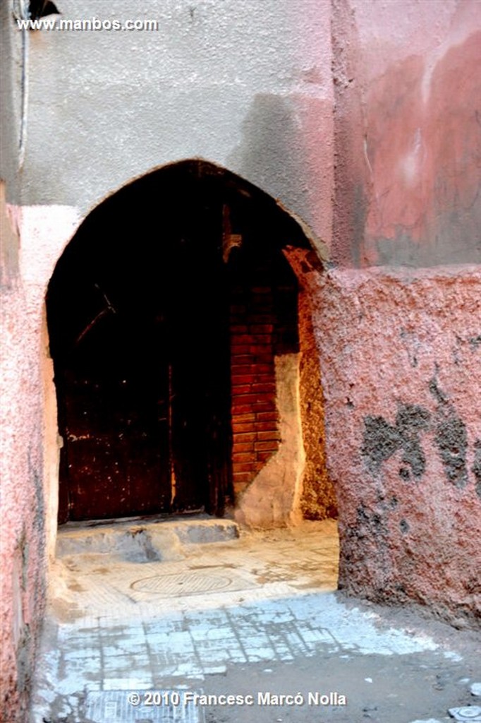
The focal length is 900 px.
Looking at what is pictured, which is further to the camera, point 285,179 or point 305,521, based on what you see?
point 305,521

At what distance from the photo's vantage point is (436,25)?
4074 mm

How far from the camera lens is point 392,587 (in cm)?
431

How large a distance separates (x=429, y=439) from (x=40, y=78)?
7.94 ft

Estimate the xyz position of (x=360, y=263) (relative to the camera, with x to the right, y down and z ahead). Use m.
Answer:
(0.59, -0.48, 4.40)

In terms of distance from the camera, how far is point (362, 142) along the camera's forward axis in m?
4.40

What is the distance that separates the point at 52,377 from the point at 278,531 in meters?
2.01

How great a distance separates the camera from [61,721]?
322cm

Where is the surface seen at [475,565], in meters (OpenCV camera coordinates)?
(1.02, 0.88, 3.90)

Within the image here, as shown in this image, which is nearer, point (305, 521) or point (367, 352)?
point (367, 352)

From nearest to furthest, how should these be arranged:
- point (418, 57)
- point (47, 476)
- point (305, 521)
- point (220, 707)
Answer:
point (220, 707) → point (418, 57) → point (47, 476) → point (305, 521)

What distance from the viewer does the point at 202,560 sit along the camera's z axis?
5.65m

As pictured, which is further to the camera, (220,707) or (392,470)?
(392,470)

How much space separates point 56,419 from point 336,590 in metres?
2.08

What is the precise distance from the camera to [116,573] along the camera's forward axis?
5.38 meters

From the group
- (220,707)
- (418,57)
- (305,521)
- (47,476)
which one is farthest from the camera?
(305,521)

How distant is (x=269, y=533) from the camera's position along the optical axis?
20.6ft

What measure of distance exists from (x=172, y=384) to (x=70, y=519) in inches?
45.5

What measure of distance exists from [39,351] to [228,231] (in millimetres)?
2218

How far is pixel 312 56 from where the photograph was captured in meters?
4.51

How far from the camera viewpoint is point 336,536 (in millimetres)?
6129

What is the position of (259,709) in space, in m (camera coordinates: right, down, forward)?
(0.07, 1.30, 3.39)

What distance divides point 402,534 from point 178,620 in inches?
45.8
